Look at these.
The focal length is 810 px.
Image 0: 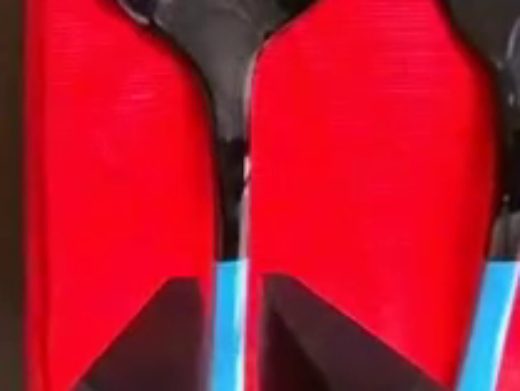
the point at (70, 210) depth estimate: 117 millimeters
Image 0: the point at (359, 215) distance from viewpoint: 119 millimeters
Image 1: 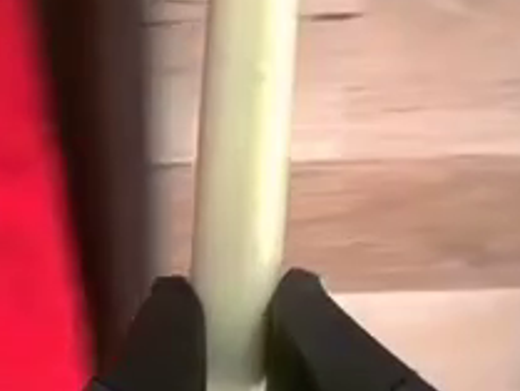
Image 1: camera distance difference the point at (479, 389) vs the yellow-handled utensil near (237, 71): 170 millimeters
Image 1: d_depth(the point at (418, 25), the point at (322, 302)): 94 millimeters
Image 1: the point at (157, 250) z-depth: 203 millimeters
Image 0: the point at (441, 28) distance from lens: 109 millimeters
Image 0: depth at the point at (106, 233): 117 millimeters
